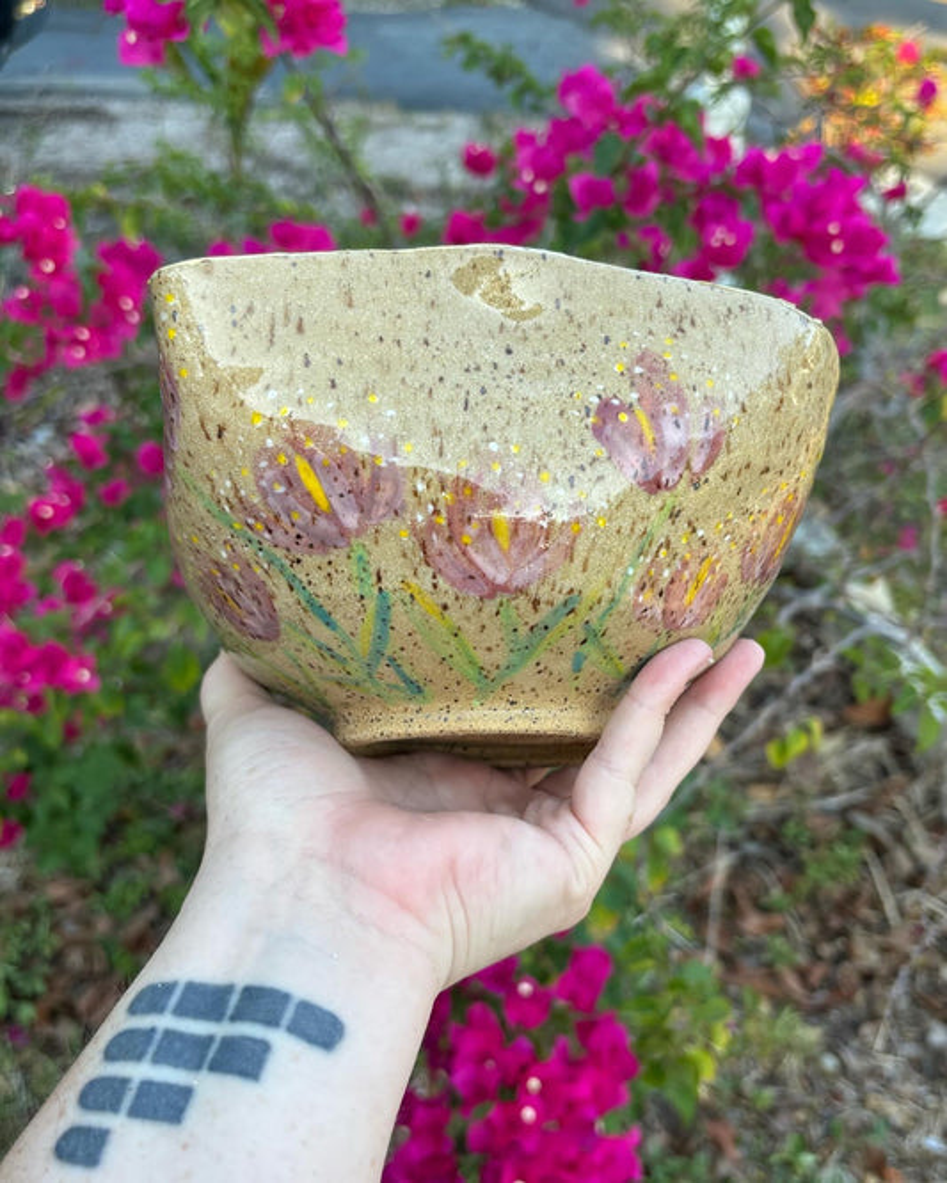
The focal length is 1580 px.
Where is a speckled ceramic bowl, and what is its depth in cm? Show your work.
Pixel: (477, 476)
Edges: (173, 482), (812, 476)
Span in the image = √((812 - 173)² + (482 - 476)²) = 639 px
True span ≈ 14.5 cm
Depth = focal length × true span / span in the image = 1580 × 14.5 / 639 = 35.9 cm
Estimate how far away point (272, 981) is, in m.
0.362
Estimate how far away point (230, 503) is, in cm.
36.1
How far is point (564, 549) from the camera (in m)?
0.356
